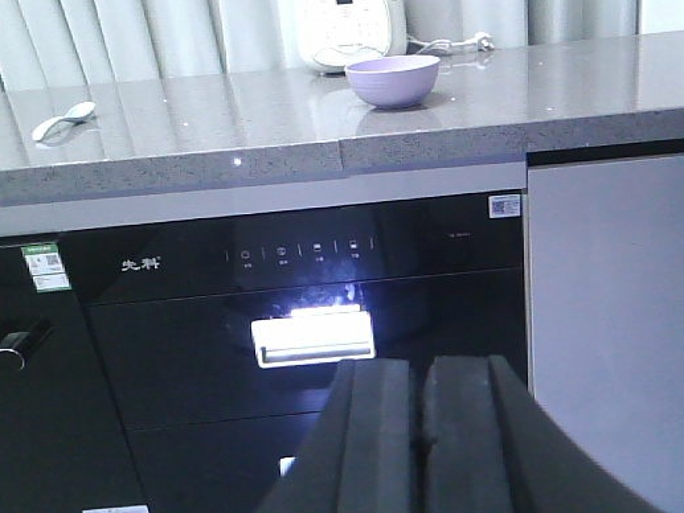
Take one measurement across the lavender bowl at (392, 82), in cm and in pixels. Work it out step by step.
Actual size ≈ 11.6 cm
Edges: (351, 86), (435, 79)
Size in the image = √((435 − 351)² + (86 − 79)²) = 84 px
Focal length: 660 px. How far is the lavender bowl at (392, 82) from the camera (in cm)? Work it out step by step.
Distance from the camera = focal length × actual size / size in the image = 660 × 11.6 / 84 = 91.1 cm
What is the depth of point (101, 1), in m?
1.33
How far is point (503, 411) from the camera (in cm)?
9.3
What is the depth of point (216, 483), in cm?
101.0
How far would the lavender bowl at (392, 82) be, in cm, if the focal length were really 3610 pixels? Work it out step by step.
Distance from the camera = focal length × actual size / size in the image = 3610 × 11.6 / 84 = 498.5 cm
